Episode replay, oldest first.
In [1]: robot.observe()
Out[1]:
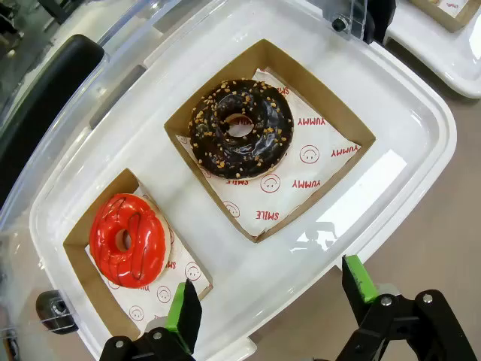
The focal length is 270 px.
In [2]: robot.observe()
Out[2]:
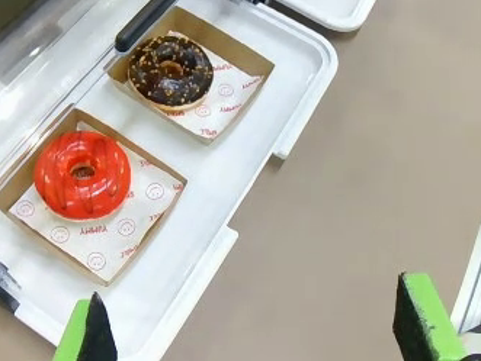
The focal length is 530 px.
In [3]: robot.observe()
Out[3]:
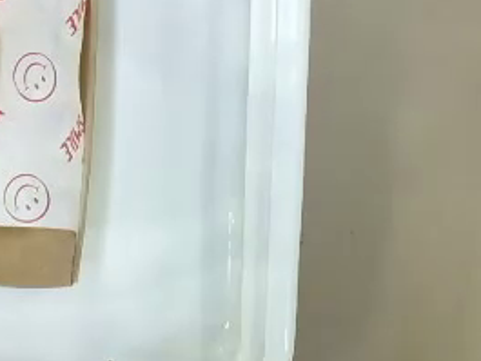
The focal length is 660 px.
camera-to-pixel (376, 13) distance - 22.4cm
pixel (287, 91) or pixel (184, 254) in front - pixel (287, 91)
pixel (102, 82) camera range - 22.3cm
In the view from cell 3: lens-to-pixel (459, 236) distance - 23.9cm
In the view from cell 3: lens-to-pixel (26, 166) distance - 23.1cm
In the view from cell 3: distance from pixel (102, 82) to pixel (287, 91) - 6.6cm
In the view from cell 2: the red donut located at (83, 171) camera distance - 48.8cm
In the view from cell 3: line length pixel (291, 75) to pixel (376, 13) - 4.7cm
